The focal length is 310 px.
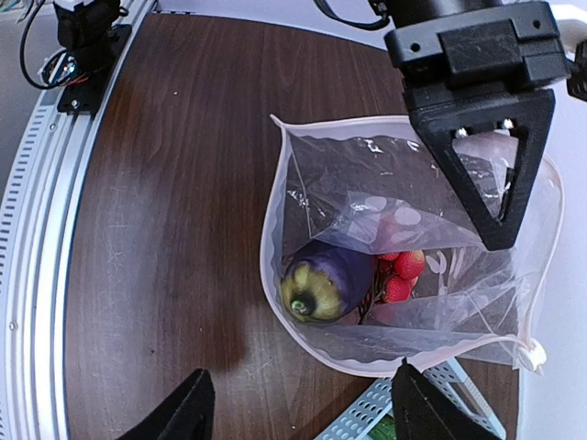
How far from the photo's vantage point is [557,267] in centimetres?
41.3

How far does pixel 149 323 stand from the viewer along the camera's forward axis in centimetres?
30.8

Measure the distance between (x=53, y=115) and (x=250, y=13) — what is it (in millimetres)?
398

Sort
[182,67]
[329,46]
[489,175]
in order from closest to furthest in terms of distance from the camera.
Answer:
[489,175]
[182,67]
[329,46]

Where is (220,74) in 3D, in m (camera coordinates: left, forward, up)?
(0.120, 0.438, 0.222)

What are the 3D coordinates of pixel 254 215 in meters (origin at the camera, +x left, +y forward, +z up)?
(0.054, 0.382, 0.003)

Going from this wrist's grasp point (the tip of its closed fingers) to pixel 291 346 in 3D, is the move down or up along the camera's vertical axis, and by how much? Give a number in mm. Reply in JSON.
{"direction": "down", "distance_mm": 96}

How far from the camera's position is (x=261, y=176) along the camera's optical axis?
403 mm

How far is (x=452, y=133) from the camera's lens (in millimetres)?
115

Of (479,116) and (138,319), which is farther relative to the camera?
(138,319)

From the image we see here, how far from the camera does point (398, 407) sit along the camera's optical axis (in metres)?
0.084

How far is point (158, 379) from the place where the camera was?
11.46 inches

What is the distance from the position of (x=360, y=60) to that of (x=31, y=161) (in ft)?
1.904

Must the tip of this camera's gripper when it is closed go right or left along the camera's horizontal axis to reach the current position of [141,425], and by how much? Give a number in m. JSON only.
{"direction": "left", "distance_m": 0.039}

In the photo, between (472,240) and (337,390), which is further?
(337,390)

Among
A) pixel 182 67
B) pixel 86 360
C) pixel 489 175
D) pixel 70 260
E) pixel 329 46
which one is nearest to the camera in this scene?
pixel 489 175

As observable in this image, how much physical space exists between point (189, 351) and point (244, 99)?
1.146 feet

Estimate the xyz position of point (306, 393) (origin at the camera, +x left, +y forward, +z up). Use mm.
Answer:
(-10, 330, -209)

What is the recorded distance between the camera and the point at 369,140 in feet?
0.492

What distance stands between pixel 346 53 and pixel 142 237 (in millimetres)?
476

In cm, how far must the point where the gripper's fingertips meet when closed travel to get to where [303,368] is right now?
27.7

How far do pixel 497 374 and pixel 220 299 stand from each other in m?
0.466

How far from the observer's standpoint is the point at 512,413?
391 mm

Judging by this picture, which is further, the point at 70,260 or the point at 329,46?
the point at 329,46

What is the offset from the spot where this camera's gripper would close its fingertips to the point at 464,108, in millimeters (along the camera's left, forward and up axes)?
(-64, 13, 97)

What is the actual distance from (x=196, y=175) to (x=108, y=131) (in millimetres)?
148

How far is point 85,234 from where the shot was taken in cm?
31.5
